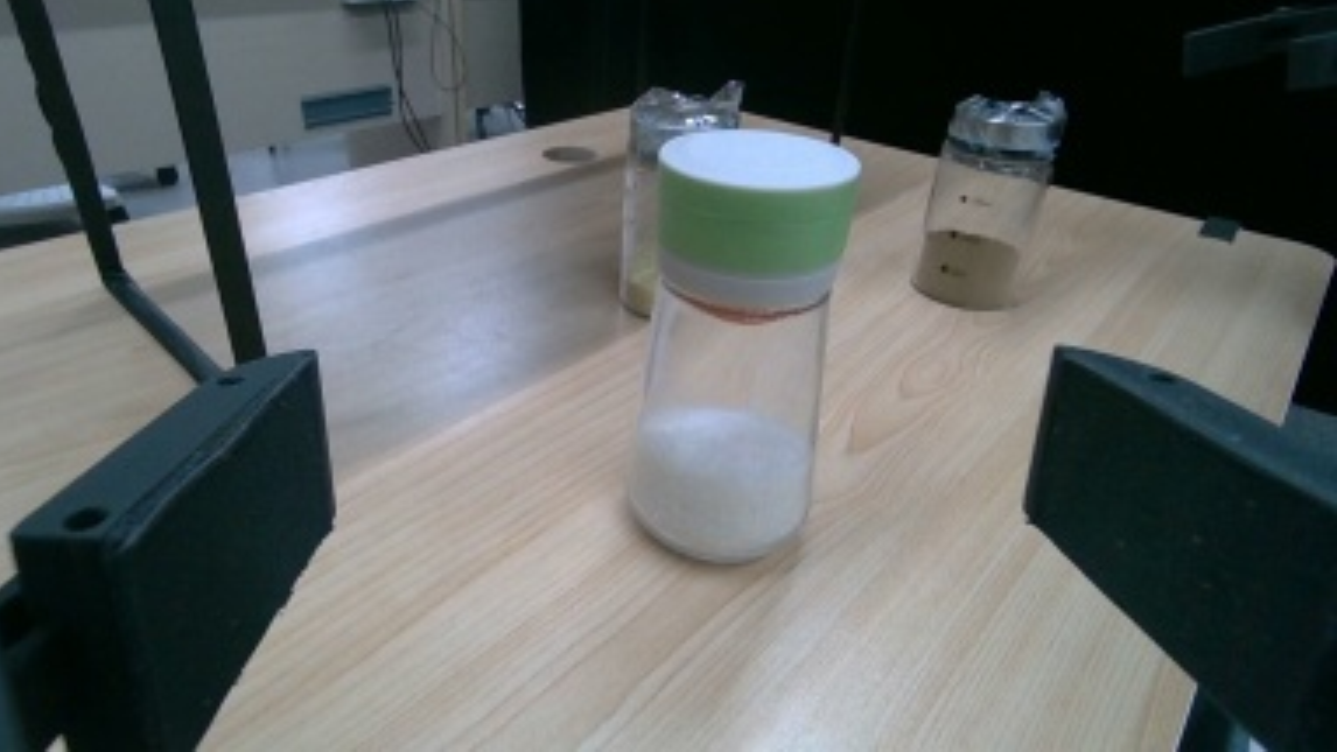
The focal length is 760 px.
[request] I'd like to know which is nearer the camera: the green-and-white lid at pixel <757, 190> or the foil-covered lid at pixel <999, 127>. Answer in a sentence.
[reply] The green-and-white lid is closest.
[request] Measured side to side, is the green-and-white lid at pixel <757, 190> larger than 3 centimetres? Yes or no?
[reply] Yes
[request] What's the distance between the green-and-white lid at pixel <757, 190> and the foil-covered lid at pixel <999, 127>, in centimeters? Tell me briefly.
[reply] 31.4 centimetres
